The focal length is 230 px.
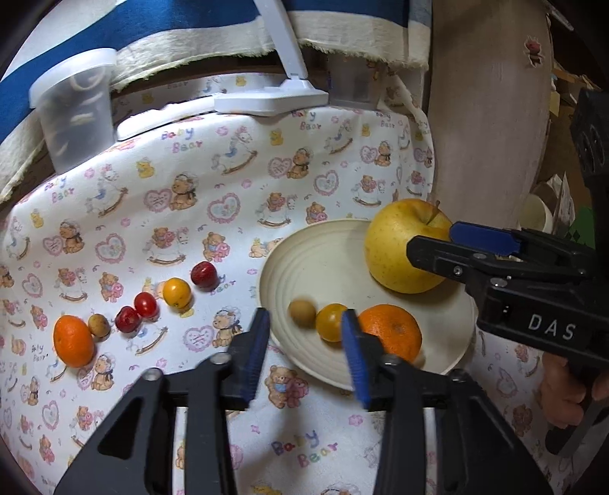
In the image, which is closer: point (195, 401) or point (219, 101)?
point (195, 401)

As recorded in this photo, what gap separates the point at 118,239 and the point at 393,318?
0.253 meters

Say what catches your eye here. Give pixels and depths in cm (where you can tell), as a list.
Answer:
- small yellow fruit [330,322]: 15.8 cm
- clear lidded tub [72,114]
- small brown fruit [303,313]: 17.3 cm
- tan curved wall [487,133]: 22.2 cm
- cream plate [278,263]: 22.2 cm
- big yellow apple [400,248]: 17.2 cm

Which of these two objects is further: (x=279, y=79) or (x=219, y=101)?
(x=279, y=79)

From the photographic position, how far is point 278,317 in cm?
18.1

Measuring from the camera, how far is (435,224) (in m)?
0.179

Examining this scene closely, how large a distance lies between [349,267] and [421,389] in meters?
0.178

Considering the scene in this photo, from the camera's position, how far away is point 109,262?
182 mm

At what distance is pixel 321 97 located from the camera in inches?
9.36

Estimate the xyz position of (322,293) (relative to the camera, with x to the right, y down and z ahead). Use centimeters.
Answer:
(1.7, 3.6, 21.0)

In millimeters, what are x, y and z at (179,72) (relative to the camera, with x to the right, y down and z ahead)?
(-164, -239, 206)

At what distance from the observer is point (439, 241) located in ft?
0.364

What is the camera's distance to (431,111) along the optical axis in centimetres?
28.5

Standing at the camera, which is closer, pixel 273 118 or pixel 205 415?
pixel 205 415

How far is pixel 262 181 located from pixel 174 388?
0.218 meters

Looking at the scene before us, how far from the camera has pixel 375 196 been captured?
1.009 ft

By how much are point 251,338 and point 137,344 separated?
0.151 meters

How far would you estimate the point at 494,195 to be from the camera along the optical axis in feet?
0.824
